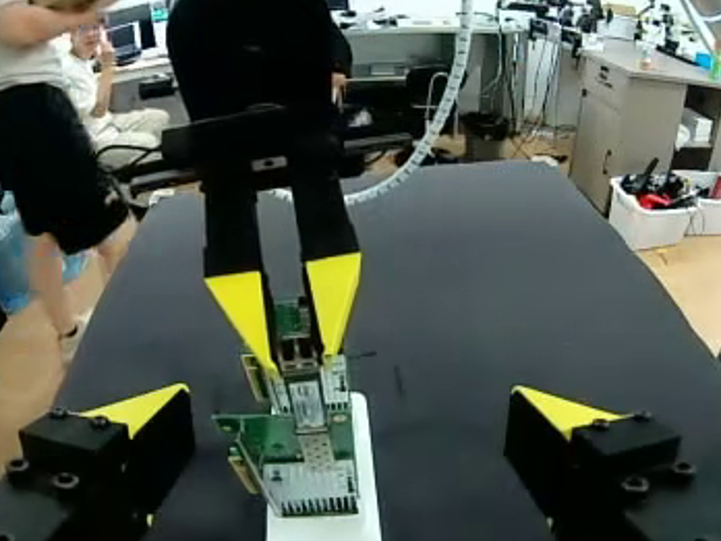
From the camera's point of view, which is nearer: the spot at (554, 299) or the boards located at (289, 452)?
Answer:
boards located at (289, 452)
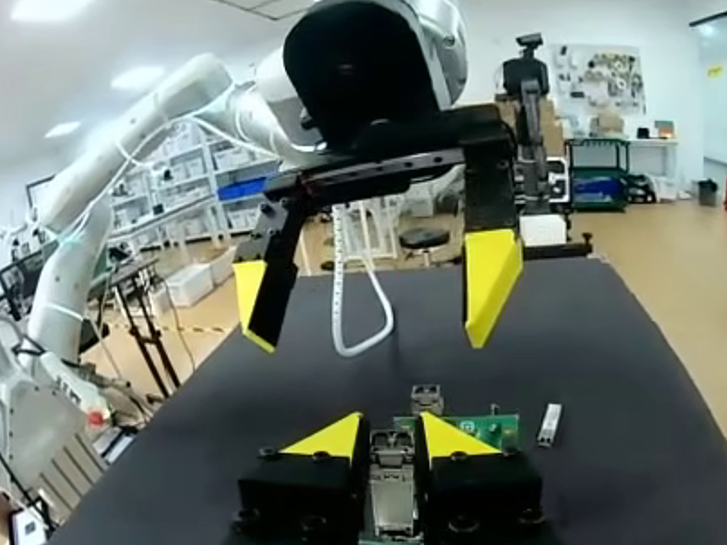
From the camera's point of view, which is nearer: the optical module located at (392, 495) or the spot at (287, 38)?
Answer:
optical module located at (392, 495)
